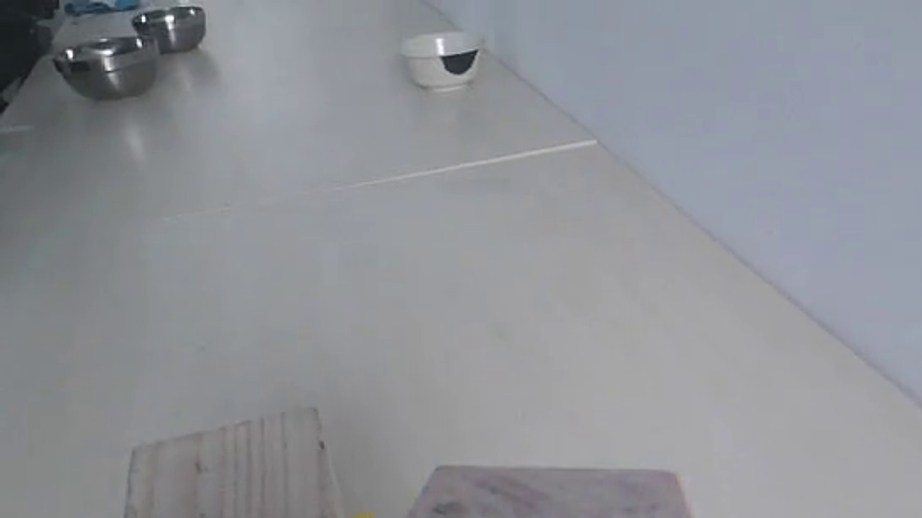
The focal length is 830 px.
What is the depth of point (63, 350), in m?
0.65
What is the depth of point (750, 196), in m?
0.66
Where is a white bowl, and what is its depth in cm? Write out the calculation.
Pixel: (444, 58)
Edges: (406, 60), (478, 60)
Apparent span = 478 − 406 = 72 px
Real span ≈ 9.9 cm
Depth = focal length × real span / apparent span = 830 × 9.9 / 72 = 114.1 cm
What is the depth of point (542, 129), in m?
0.99
